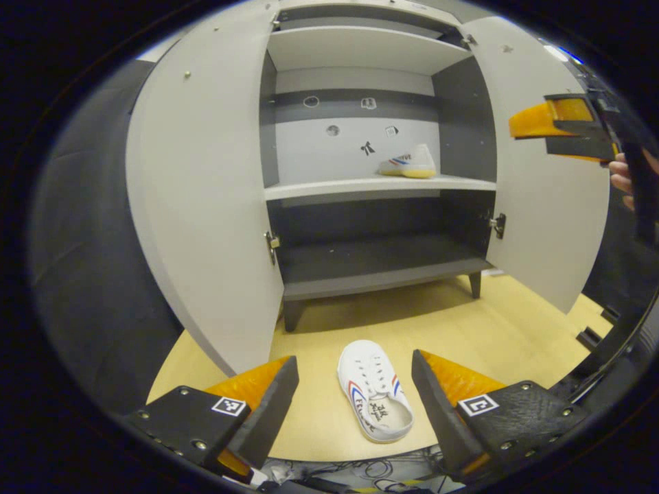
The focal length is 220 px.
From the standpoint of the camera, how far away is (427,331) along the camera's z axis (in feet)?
1.31

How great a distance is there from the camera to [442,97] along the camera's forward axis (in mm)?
447

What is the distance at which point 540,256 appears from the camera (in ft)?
0.84

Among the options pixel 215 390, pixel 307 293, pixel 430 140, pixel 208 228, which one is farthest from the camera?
pixel 430 140

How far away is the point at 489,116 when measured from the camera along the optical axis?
0.30 m

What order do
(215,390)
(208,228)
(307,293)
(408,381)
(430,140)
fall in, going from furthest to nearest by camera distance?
(430,140), (307,293), (408,381), (208,228), (215,390)

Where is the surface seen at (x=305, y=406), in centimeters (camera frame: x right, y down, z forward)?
(-5.0, 29.3, 26.5)

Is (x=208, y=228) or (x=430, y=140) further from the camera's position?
(x=430, y=140)

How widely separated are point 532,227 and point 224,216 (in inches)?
19.09

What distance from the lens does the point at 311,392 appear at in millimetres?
294

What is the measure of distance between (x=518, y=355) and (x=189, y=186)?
57.7 cm

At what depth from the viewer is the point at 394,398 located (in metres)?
0.22

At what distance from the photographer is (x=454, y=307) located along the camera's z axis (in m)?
0.45

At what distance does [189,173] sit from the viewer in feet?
0.46

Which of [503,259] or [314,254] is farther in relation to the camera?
[314,254]

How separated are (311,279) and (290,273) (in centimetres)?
6.6

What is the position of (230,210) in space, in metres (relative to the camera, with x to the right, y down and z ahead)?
(-0.110, -0.045, 0.222)

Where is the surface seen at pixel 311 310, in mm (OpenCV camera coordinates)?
(-46, 178, 523)

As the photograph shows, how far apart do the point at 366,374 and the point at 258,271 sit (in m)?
0.24

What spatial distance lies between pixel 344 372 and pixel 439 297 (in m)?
0.34

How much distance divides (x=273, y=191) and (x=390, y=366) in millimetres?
373

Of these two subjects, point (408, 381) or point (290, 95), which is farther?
point (290, 95)

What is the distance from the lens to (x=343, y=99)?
1.639 ft
